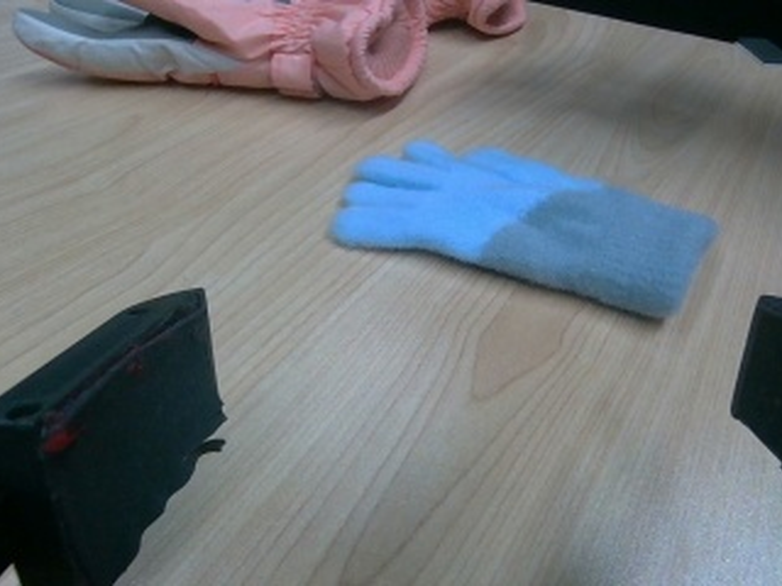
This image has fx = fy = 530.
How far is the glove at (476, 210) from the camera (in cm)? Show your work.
Actual size ≈ 12.9 cm
Edge pixels: (355, 182), (700, 263)
Size in pixels = sqrt((700 - 355)^2 + (263 - 182)^2) = 354 px
Distance = focal length * actual size / size in pixels = 530 * 12.9 / 354 = 19.3 cm
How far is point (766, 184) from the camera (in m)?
0.238
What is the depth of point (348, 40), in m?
0.239
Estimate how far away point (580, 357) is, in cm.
15.8
